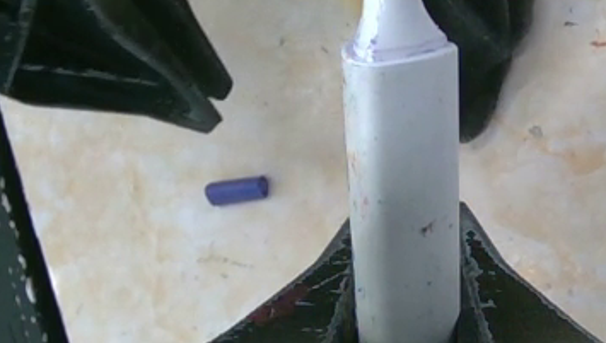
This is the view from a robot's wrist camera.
Tell me the distance between the camera and the point at (x=530, y=272). Reply in plain English.

Measured from the camera, the point at (x=530, y=272) is 33 cm away.

distance from camera to the point at (x=516, y=98)? Reply in plain English.

From the lens, the point at (x=516, y=98) is about 35 cm away.

is the point at (x=555, y=265) more distant from the lens than the point at (x=311, y=70)
Return a boolean.

false

If I drew a straight line from the point at (x=555, y=265) to the point at (x=311, y=70), how long would it be? Reply in plain English.

The direct distance between the point at (x=555, y=265) and the point at (x=311, y=70) works out to 16 cm.

How far from the point at (x=516, y=98) is the point at (x=576, y=316)? Reply in plain English.

The distance separating the point at (x=576, y=316) and the point at (x=516, y=98) is roughly 11 cm.

Q: distance between the point at (x=157, y=227) and the point at (x=530, y=272)? Reply in plain English.

The distance separating the point at (x=157, y=227) and the point at (x=530, y=272) is roughly 20 cm.

